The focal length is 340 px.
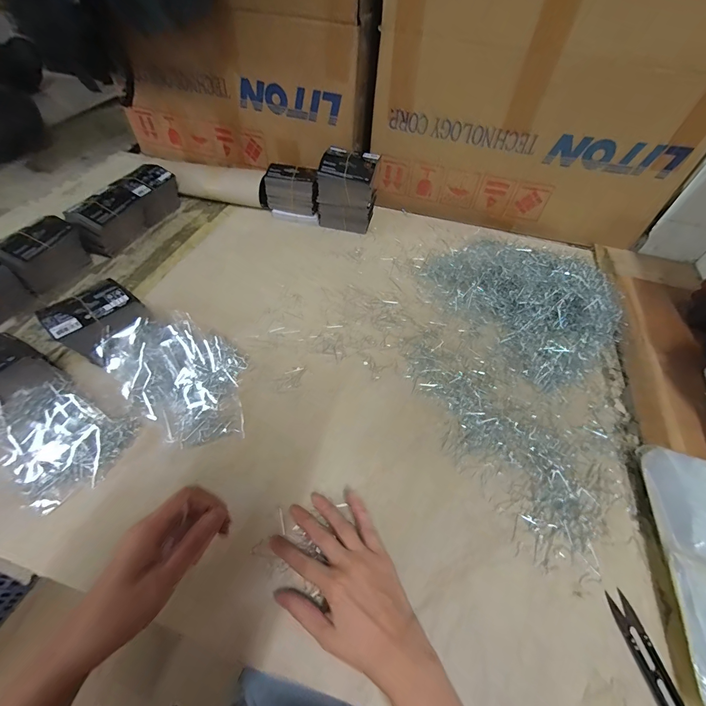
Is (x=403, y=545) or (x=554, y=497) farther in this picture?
(x=554, y=497)

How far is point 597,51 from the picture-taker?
497 mm

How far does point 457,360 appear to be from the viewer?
518mm

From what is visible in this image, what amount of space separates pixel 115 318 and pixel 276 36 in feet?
1.800

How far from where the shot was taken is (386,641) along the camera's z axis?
0.916 feet

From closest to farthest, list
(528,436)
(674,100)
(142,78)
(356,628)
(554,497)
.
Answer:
(356,628), (554,497), (528,436), (674,100), (142,78)

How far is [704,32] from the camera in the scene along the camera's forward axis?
45.9 centimetres

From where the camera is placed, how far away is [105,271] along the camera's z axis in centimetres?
58.7

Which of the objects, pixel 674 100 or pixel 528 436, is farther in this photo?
pixel 674 100

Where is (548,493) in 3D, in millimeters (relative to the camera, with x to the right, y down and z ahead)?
(232, 167, 405)

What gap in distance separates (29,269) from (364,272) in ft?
1.714

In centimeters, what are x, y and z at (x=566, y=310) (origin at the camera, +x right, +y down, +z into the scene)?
(33.2, -6.6, 53.0)

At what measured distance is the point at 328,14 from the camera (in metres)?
0.556

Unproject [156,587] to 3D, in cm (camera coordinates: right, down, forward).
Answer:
(-13.7, 16.3, 23.8)

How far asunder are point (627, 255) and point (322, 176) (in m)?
0.648

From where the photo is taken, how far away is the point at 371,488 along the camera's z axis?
391mm

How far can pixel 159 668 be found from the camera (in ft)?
2.475

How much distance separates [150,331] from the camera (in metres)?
0.458

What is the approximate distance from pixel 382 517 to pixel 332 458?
8.5cm

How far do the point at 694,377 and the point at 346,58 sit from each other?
769mm

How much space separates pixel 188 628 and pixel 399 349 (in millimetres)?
396

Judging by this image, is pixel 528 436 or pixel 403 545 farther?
pixel 528 436

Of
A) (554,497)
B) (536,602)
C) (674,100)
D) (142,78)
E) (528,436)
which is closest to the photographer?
(536,602)
